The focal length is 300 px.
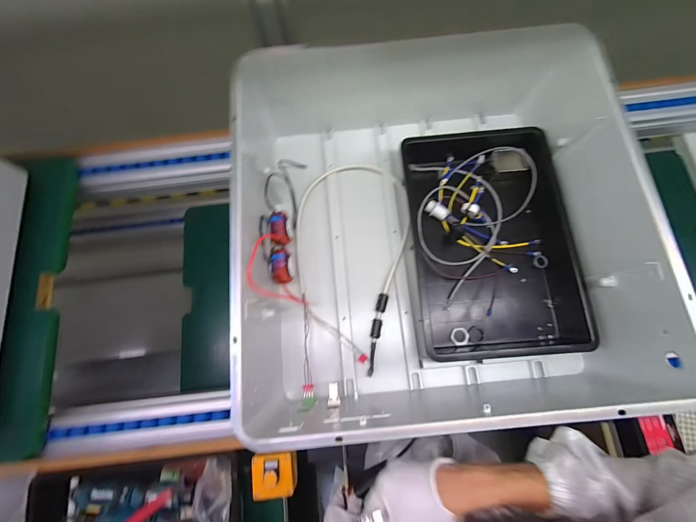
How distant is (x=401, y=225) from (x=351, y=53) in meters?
0.416

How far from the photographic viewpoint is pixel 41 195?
2.322 feet

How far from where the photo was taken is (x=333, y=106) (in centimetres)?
74.8

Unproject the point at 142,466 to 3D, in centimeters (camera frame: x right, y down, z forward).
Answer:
(-44.8, 44.8, 64.4)

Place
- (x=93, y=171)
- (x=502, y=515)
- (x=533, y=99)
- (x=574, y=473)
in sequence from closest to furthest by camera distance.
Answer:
(x=574, y=473), (x=502, y=515), (x=533, y=99), (x=93, y=171)

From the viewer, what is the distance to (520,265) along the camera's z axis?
60.3cm

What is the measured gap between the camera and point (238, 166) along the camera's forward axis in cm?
45.6

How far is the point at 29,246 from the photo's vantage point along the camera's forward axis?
68.0cm

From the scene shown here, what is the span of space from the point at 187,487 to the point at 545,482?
683mm

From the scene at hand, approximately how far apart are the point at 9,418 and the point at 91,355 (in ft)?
2.282

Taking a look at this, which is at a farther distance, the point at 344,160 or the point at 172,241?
the point at 172,241

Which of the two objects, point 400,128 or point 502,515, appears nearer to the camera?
point 502,515

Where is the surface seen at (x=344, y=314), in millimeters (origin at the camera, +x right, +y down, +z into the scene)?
(-7, 109, 605)

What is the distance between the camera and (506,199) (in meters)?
0.628

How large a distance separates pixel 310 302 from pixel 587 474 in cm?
46.5

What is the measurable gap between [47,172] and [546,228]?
1.175 m

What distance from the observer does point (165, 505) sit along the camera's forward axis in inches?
24.44

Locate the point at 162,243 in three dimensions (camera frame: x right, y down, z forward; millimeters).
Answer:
(-1093, -101, 1743)

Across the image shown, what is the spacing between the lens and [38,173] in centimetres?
71.7

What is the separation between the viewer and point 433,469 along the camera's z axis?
0.319 metres

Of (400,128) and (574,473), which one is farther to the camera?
(400,128)

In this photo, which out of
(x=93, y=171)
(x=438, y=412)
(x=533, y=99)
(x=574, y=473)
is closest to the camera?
(x=574, y=473)

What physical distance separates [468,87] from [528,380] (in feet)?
2.136
